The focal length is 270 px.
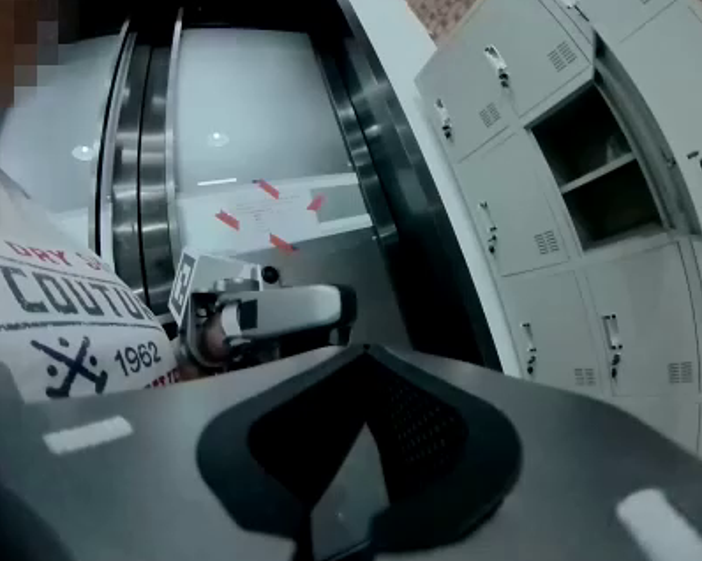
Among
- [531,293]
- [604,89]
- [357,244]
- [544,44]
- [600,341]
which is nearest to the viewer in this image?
[604,89]

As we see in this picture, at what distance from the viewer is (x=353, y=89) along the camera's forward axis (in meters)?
1.008

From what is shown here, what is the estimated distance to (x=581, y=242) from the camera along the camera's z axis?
1.980 feet

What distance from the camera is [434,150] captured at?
3.039 ft

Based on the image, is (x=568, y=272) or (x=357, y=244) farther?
(x=357, y=244)

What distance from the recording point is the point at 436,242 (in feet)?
2.854

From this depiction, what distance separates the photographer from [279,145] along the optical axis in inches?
36.62

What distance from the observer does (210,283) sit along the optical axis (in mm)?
225

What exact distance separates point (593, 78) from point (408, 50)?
998 millimetres

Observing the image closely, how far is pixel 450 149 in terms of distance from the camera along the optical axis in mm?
876

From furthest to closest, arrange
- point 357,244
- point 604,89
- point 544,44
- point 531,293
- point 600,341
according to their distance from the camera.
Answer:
point 357,244
point 531,293
point 600,341
point 544,44
point 604,89

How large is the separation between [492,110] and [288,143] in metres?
0.767

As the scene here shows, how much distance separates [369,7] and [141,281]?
5.503 ft

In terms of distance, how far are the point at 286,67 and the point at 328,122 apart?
36.7cm

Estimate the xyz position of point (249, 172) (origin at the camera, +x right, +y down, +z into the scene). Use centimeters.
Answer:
(-37.2, -37.4, 87.6)

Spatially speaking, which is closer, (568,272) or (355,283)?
(568,272)

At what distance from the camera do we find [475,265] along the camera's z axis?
0.900m

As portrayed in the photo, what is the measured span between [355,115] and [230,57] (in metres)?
0.651

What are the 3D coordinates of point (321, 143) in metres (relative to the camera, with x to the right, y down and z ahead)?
(-0.129, -0.554, 0.995)

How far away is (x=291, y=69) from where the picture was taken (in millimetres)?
989

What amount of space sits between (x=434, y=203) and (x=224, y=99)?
928 millimetres

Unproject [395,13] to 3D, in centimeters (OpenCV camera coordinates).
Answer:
(23.7, -155.4, 105.7)

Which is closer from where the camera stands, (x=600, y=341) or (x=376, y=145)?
(x=600, y=341)
